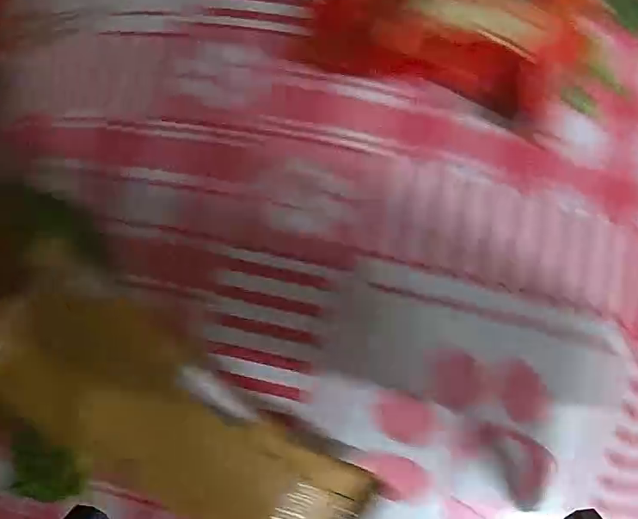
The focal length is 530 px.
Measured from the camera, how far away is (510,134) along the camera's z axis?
5.57 inches

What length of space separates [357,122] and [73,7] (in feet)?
0.35

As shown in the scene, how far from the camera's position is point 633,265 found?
0.14 metres

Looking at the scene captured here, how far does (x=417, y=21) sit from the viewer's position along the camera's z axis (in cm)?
14.6

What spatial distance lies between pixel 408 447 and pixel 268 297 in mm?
55

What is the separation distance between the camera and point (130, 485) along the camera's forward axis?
0.14 m

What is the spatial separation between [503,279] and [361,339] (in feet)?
0.14

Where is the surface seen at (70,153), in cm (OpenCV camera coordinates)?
(-7.4, -3.5, 14.7)

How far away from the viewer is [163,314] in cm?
14.1

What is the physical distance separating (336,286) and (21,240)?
97 millimetres

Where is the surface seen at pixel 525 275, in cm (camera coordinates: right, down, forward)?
(5.6, 0.3, 13.7)

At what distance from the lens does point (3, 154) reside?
149 mm

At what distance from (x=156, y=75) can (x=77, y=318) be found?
0.07m

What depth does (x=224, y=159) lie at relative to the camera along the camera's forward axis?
0.474ft

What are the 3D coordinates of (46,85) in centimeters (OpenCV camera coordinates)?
(-8.7, -6.0, 15.1)

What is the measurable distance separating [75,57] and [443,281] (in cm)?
13.3

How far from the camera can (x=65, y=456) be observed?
0.454 ft

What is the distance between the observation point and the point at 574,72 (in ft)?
0.47
